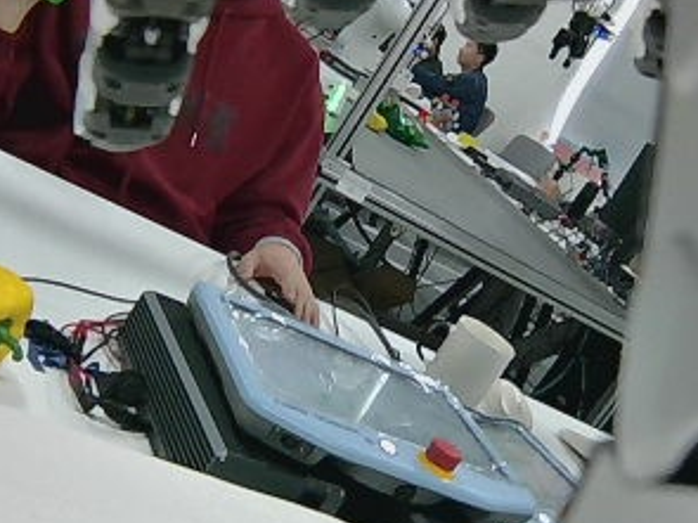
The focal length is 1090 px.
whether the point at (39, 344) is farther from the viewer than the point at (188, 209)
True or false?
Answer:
False
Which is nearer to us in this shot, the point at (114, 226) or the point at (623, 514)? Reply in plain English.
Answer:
Out of the point at (114, 226) and the point at (623, 514), closest to the camera is the point at (623, 514).
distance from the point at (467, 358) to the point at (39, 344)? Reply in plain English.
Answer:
From the point at (467, 358) to the point at (39, 344) it is 65 cm.
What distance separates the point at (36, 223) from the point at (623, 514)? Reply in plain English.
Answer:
distance from the point at (36, 223) to the point at (623, 514) is roughly 110 cm
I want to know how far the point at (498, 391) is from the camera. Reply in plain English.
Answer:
The point at (498, 391) sits 148 cm from the camera.
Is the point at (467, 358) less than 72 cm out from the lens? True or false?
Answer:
False
